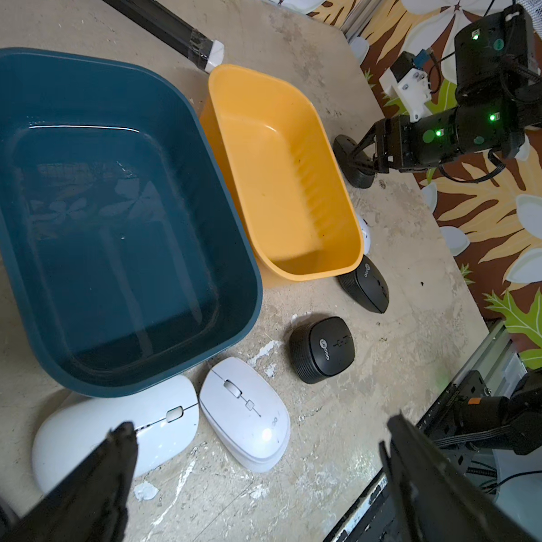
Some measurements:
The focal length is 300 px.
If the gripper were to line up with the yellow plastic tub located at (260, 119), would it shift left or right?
For the yellow plastic tub located at (260, 119), it's left.

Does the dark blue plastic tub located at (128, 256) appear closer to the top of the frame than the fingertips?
Yes.

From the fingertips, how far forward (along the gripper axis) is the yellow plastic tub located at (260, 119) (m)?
0.388 m.

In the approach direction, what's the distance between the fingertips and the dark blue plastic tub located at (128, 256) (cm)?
18.4 cm from the fingertips.

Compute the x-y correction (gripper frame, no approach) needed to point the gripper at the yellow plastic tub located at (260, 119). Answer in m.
Aligning the claw with the yellow plastic tub located at (260, 119) in the gripper frame takes 0.010 m left and 0.068 m up.

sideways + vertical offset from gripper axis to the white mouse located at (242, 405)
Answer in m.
The alignment correction needed for the white mouse located at (242, 405) in the end effector's frame is 0.022 m left and 0.129 m down.

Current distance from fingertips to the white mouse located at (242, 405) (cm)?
Distance is 17.7 cm.

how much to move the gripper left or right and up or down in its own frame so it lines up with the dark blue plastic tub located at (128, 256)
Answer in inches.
To line the gripper up with the dark blue plastic tub located at (128, 256) in its own frame, it should move 4.9 in left and 1.1 in down.

